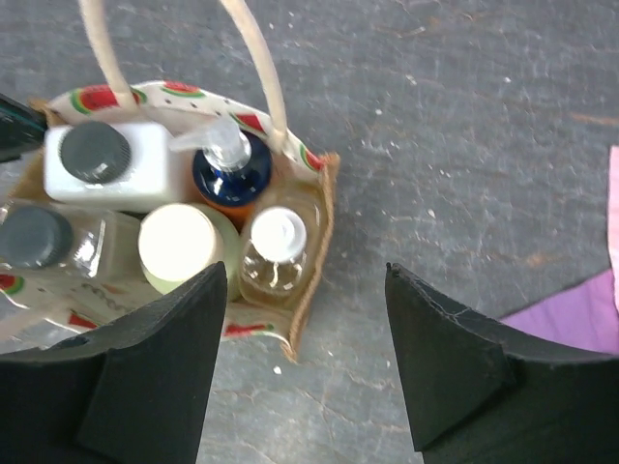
Relative to the end effector, the cream handle at 267,77 falls on the left.
The axial distance from the jaws to the bag at 84,306 is 40 millimetres.
The fingertips would come level with the cream handle at 267,77 after a forward move of 114 millimetres.
The purple cloth at 578,318 lies to the gripper's right.
With respect to the fingers, the bag at 84,306 is located on the left.
Measured along the approach axis, the fingertips are short of the purple cloth at 578,318 by 92 millimetres.
